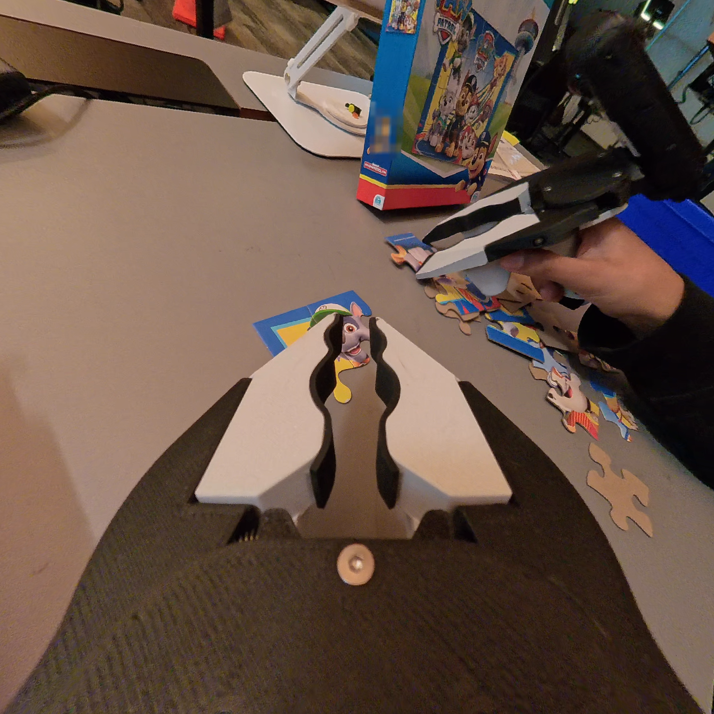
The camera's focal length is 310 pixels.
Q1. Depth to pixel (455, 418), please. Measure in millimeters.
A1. Close to 82 mm.

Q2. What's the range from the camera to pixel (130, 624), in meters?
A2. Looks like 0.045 m.

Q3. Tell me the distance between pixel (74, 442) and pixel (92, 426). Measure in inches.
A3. My estimate is 0.3 in.

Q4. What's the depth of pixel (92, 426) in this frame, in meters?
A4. Maybe 0.143 m.

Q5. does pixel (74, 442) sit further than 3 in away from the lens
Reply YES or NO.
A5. YES

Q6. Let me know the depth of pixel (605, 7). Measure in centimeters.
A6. It's about 387.0 cm away.

